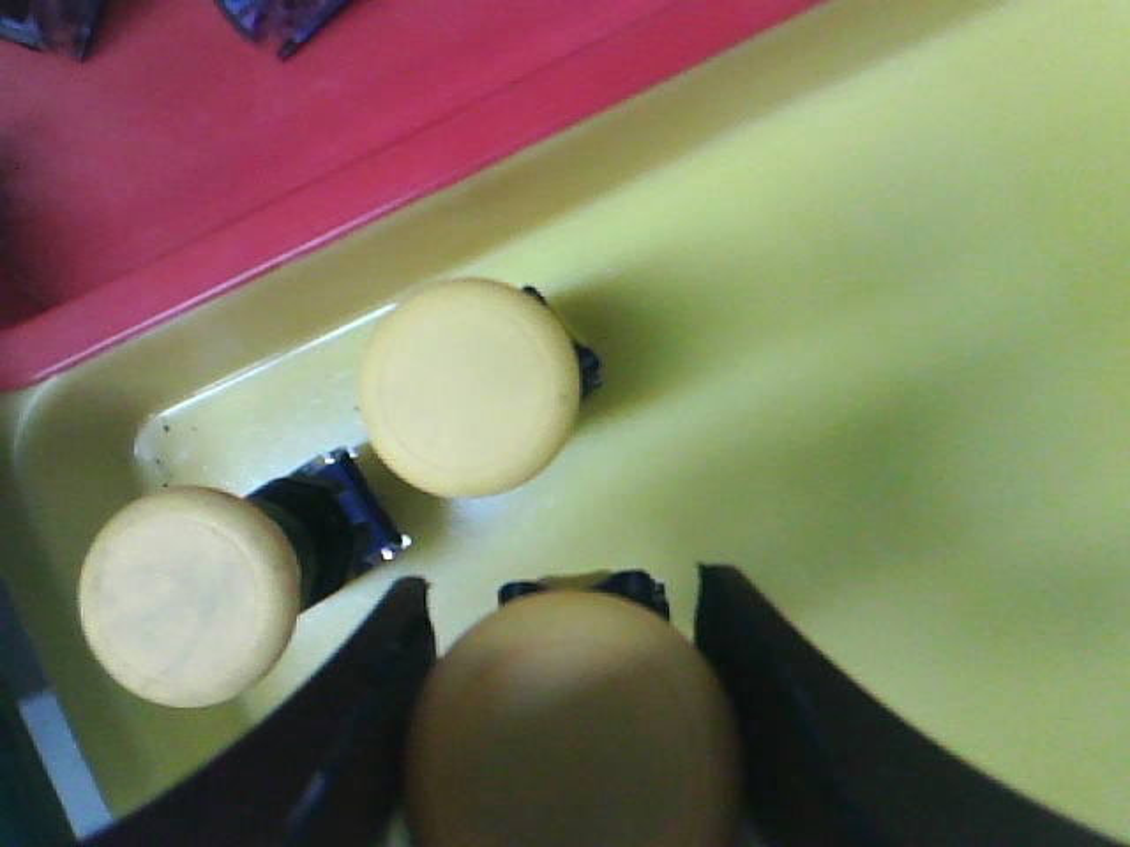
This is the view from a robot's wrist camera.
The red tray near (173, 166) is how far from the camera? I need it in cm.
23.0
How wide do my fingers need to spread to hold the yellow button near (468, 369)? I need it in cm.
3.8
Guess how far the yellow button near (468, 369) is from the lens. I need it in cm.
14.9
